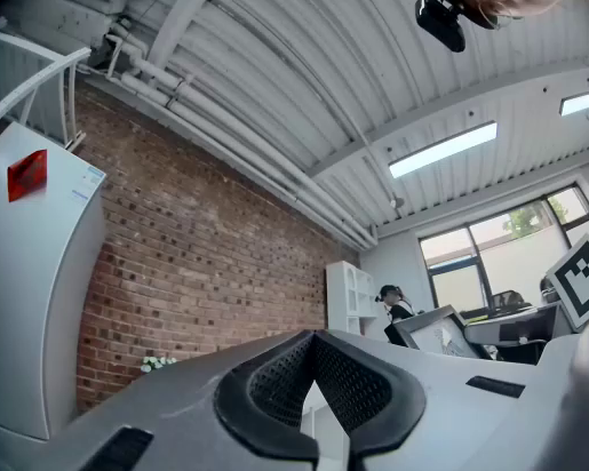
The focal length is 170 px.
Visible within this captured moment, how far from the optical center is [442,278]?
2.243 m

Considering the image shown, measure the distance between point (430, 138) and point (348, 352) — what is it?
7.331ft

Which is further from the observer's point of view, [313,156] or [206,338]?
[313,156]

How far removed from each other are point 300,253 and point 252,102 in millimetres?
1563

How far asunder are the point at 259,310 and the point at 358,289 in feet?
4.320

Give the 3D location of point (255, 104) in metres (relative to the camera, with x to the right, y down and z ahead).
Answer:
(-0.359, -1.165, 1.347)

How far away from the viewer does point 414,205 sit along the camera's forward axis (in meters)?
2.386

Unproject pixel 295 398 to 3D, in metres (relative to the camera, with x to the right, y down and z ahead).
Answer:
(-0.001, 0.093, 0.076)

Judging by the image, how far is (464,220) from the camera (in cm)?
214.5

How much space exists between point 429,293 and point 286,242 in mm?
2225

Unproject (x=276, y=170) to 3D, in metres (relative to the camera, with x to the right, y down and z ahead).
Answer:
(-0.175, -0.606, 1.586)

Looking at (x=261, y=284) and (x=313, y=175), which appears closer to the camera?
(x=261, y=284)

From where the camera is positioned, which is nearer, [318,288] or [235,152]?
[235,152]

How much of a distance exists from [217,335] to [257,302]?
41.1cm

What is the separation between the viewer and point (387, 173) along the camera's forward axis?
6.104 ft

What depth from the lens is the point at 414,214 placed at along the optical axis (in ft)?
8.390

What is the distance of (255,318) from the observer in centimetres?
127.7

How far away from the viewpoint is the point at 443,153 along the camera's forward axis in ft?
3.921

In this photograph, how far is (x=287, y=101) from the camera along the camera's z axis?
132.7 centimetres

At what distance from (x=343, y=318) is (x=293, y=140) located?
1.938 metres

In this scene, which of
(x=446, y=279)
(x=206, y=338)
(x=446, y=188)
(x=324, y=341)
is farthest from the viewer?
(x=446, y=279)

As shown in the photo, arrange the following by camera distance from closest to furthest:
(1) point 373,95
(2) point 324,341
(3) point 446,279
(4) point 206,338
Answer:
(2) point 324,341 → (4) point 206,338 → (1) point 373,95 → (3) point 446,279

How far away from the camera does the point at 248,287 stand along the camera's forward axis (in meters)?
1.333
